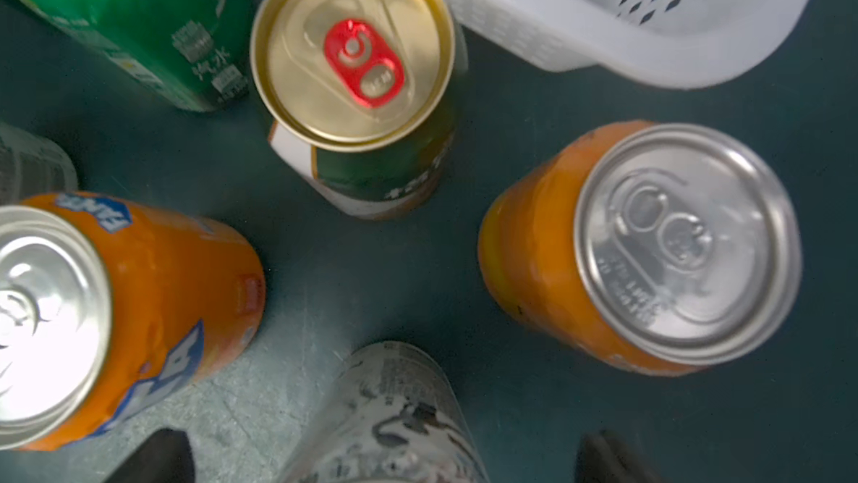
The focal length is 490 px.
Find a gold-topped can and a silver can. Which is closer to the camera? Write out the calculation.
Gold-topped can: at (357, 46), depth: about 12.7 cm
Silver can: at (367, 469), depth: about 8.3 cm
Compare the depths: 8.3 < 12.7
Closer: silver can
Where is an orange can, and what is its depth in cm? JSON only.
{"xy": [637, 249], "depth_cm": 11.7}
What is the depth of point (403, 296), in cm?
23.1
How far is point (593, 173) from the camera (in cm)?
12.1
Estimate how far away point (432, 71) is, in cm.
12.7
